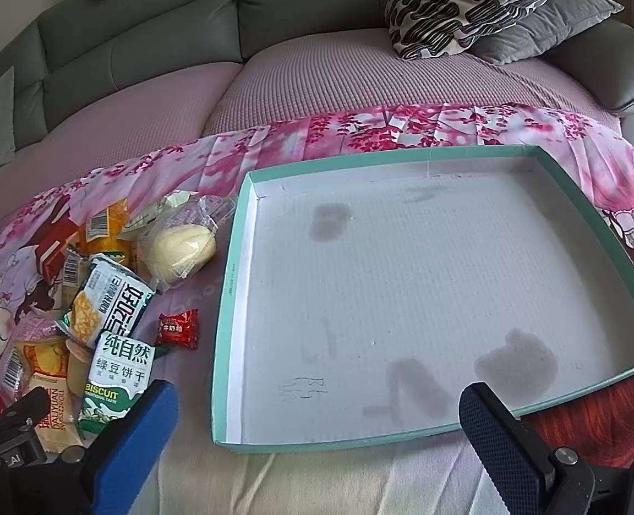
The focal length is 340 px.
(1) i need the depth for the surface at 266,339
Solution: 21.7 cm.
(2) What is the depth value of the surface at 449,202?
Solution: 27.3 cm.
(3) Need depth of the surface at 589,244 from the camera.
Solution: 21.4 cm.
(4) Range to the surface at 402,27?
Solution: 50.8 cm.
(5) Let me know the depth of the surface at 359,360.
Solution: 19.6 cm.
